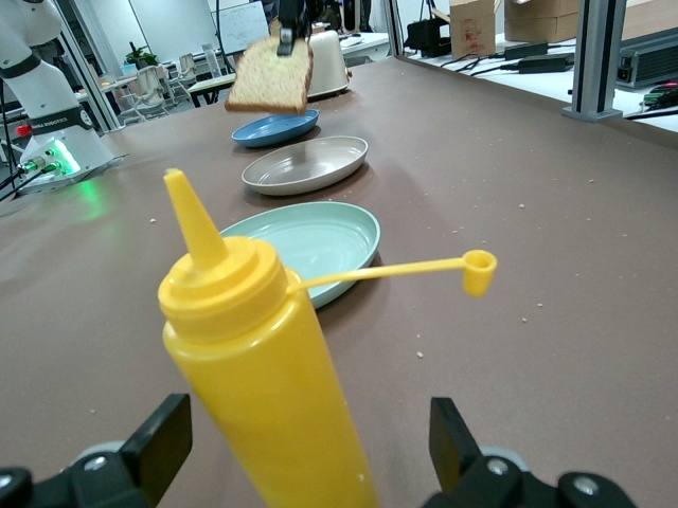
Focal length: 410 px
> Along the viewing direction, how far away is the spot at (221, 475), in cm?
About 23.2 centimetres.
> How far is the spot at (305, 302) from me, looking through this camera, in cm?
About 12.7 centimetres.
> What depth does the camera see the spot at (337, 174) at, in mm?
About 557 millimetres.
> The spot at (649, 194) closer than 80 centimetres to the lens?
Yes.
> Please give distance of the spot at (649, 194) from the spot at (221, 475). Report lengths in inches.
About 17.1 inches.
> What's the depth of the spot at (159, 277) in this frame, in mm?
About 454 millimetres.
